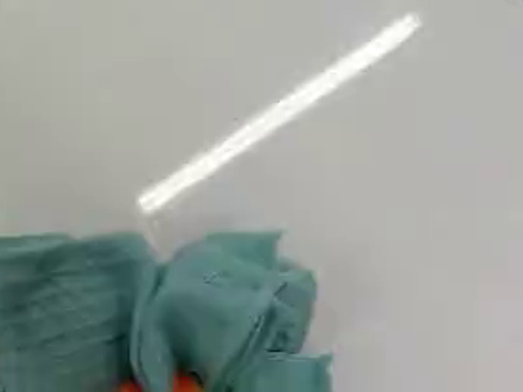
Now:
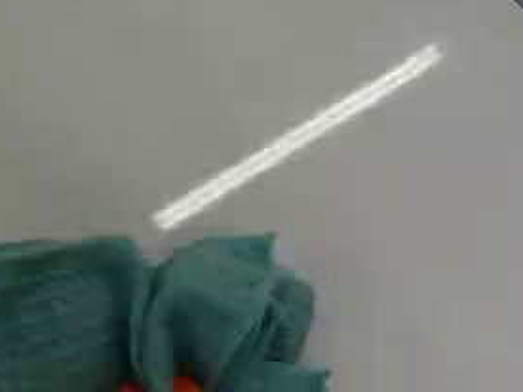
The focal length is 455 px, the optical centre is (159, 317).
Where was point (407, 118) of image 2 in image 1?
[324, 40]
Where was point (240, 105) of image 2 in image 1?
[163, 34]
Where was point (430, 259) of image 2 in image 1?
[346, 171]
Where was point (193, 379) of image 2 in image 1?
moved
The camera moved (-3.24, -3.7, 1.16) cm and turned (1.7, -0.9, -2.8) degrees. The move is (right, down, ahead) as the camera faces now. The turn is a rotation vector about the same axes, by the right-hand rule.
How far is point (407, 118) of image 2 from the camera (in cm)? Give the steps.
Match in image 1: (324, 40)
Lens distortion: small
Corrected for the turn = (324, 40) rotated by (-1.7, 0.9, 2.8) degrees = (342, 65)
Disparity in x = 342 − 407 = -65 px
Pixels from centre = 342 − 159 = 183 px
Depth = (focal length × move right − pixels from centre × move ahead) / disparity = (455 × (-3.24) − 183 × 1.16) / (-65) = (-1474.2 − 212.28) / (-65) = -1686.48 / (-65) = 25.9 cm
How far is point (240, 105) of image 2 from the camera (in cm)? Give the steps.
Match in image 1: (163, 34)
Lens distortion: small
Corrected for the turn = (163, 34) rotated by (-1.7, 0.9, 2.8) degrees = (183, 53)
Disparity in x = 183 − 240 = -57 px
Pixels from centre = 183 − 159 = 24 px
Depth = (focal length × move right − pixels from centre × move ahead) / disparity = (455 × (-3.24) − 24 × 1.16) / (-57) = (-1474.2 − 27.84) / (-57) = -1502.04 / (-57) = 26.4 cm
